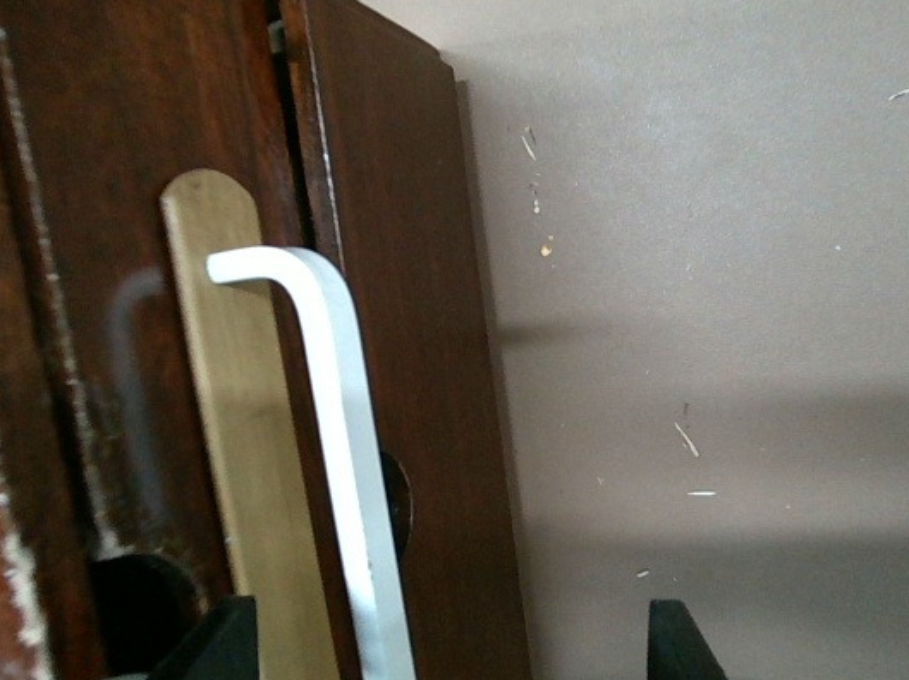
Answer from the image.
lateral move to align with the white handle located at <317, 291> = left: 31 mm
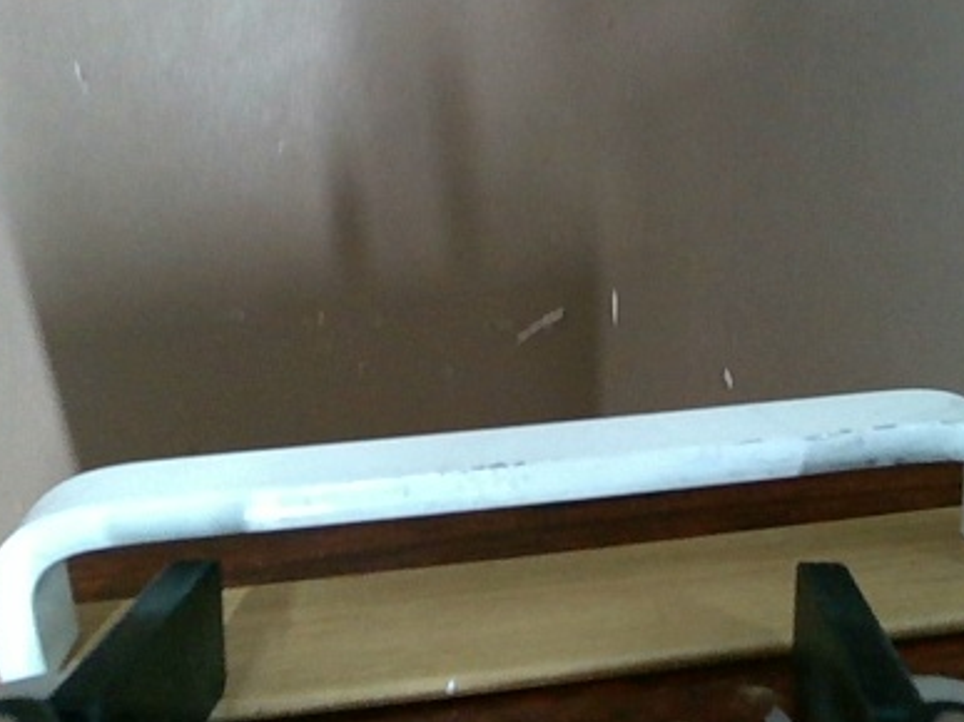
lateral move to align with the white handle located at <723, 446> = right: 35 mm
